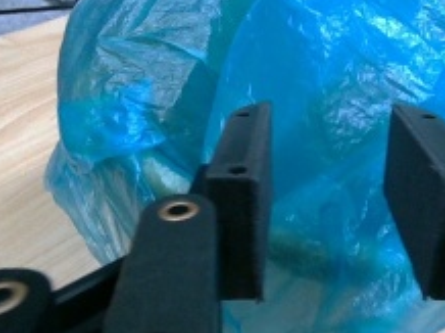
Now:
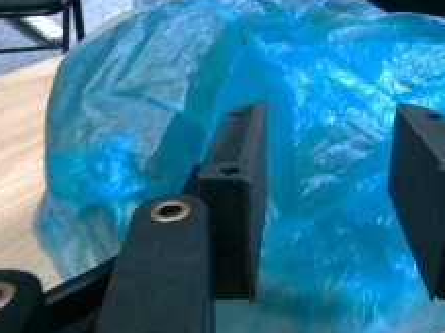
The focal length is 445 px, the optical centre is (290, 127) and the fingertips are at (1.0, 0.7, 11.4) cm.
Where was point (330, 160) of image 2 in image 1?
[369, 121]
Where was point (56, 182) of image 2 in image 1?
[70, 133]
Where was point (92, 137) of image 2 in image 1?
[108, 86]
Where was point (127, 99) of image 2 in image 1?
[145, 45]
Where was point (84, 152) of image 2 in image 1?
[100, 101]
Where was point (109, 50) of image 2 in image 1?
out of view
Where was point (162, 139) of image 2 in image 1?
[183, 89]
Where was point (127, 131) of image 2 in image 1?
[145, 80]
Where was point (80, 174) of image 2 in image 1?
[96, 125]
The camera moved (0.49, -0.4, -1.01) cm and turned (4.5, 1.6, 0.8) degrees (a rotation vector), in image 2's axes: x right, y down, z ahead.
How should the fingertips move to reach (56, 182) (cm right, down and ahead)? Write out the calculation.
Match in image 1: (70, 133)
Lens distortion: small
Without the rotation = (70, 133) rotated by (-4.5, -1.6, -0.8) degrees = (54, 172)
Disparity in y = 172 − 182 = -10 px
Pixels from centre = 172 − 127 = 45 px
Depth = (focal length × move down − pixels from centre × move ahead) ÷ disparity = (445 × (-0.4) − 45 × (-1.01)) ÷ (-10) = (-178 − (-45.45)) ÷ (-10) = -132.55 ÷ (-10) = 13.3 cm
Right of the camera = (x − centre x) × depth ÷ focal length = (56 − 290) × 13.3 ÷ 445 = -7.0 cm
Down from the camera = (y − centre y) × depth ÷ focal length = (182 − 127) × 13.3 ÷ 445 = 1.6 cm
Offset = (right, down, depth) − fingertips = (-7.0, 1.6, 13.3) − (1.0, 0.7, 11.4) = (-8.0, 0.9, 1.9) cm
If I closed now, would that point be between the fingertips? no
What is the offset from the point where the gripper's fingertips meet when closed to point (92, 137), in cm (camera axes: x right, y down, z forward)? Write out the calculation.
Match in image 1: (108, 86)
Lens distortion: small
Without the rotation = (108, 86) rotated by (-4.5, -1.6, -0.8) degrees = (94, 123)
Disparity in y = 123 − 137 = -14 px
Pixels from centre = 123 − 127 = -4 px
Depth = (focal length × move down − pixels from centre × move ahead) ÷ disparity = (445 × (-0.4) − (-4) × (-1.01)) ÷ (-14) = (-178 − 4.04) ÷ (-14) = -182.04 ÷ (-14) = 13.0 cm
Right of the camera = (x − centre x) × depth ÷ focal length = (92 − 290) × 13.0 ÷ 445 = -5.8 cm
Down from the camera = (y − centre y) × depth ÷ focal length = (137 − 127) × 13.0 ÷ 445 = 0.3 cm
Offset = (right, down, depth) − fingertips = (-5.8, 0.3, 13.0) − (1.0, 0.7, 11.4) = (-6.8, -0.4, 1.6) cm
If I closed now, would that point be between the fingertips? no
